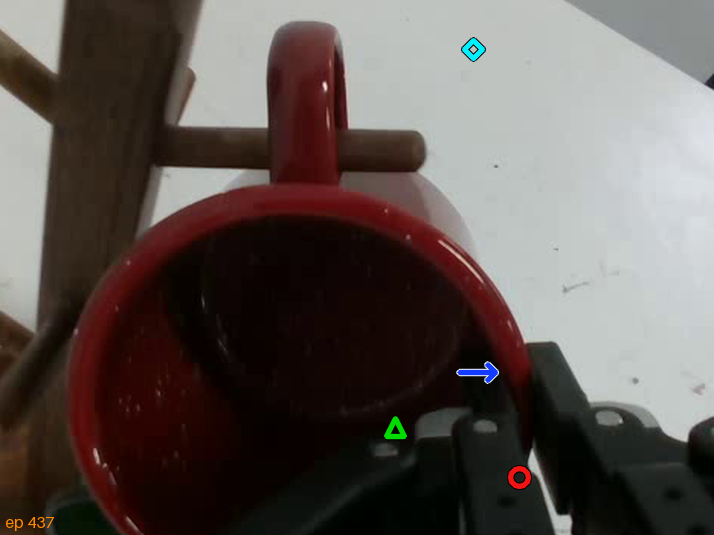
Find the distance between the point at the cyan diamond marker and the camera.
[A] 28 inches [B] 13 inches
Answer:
[A] 28 inches
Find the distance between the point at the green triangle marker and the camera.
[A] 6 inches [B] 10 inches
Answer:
[B] 10 inches
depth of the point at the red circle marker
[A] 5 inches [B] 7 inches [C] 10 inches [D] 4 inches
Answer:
[A] 5 inches
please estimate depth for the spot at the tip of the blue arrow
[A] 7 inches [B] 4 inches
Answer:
[A] 7 inches
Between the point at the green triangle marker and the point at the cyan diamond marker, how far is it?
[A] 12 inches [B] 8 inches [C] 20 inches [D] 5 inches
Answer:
[C] 20 inches
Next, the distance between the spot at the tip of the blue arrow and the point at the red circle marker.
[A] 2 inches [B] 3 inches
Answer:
[A] 2 inches
